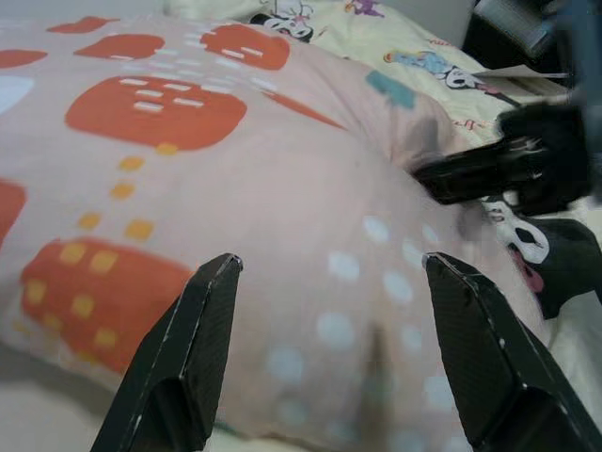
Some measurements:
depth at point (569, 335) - 10.3 inches
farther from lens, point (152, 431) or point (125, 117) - point (125, 117)
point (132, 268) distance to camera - 5.5 inches
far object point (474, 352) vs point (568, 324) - point (568, 324)
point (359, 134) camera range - 9.6 inches
